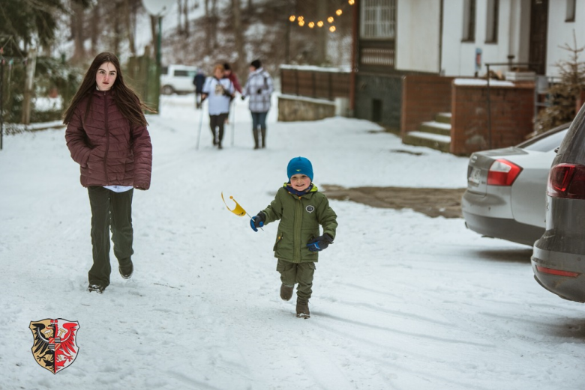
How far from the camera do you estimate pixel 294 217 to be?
21.0 feet

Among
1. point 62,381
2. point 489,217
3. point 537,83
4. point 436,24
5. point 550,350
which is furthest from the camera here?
point 436,24

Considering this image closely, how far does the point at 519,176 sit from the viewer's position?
335 inches

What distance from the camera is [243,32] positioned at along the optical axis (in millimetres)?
71625

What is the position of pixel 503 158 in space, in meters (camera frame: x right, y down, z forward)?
(1.97, -0.34, 8.76)

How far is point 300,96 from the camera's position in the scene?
33.9 m

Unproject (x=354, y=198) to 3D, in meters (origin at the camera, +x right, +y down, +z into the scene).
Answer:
(0.86, 0.05, 13.00)

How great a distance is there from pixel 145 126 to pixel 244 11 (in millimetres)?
70170

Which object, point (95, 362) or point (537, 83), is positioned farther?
point (537, 83)

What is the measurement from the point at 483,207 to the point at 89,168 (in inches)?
151

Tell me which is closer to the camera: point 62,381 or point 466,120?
point 62,381

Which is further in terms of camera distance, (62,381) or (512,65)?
(512,65)

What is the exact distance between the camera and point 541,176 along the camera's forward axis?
8.35 metres

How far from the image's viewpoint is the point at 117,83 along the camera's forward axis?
22.4ft

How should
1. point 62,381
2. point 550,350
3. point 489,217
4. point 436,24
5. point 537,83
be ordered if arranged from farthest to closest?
point 436,24 → point 537,83 → point 489,217 → point 550,350 → point 62,381

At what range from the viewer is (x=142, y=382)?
197 inches

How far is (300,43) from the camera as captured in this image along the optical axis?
211 feet

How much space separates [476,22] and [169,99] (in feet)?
86.6

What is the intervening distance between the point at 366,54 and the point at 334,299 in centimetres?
2282

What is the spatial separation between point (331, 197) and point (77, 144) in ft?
21.8

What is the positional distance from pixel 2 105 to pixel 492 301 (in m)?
10.7

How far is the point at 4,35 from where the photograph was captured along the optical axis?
16281mm

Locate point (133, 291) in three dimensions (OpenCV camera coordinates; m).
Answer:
(-1.19, 0.72, 7.03)
